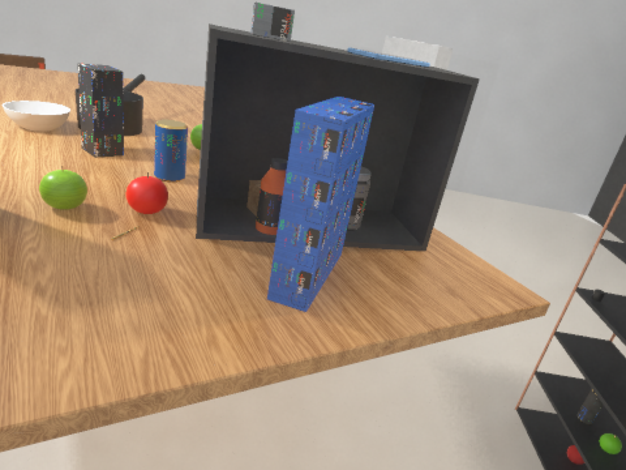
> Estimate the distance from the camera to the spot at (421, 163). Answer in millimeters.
approximately 899 millimetres
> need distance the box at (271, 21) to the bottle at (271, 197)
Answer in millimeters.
approximately 278 millimetres
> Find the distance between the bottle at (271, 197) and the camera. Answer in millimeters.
approximately 777 millimetres
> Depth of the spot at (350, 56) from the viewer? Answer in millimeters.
approximately 688 millimetres
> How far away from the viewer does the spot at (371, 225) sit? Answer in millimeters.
approximately 930 millimetres
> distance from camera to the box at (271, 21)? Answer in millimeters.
approximately 695 millimetres
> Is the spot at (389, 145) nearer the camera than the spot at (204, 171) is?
no
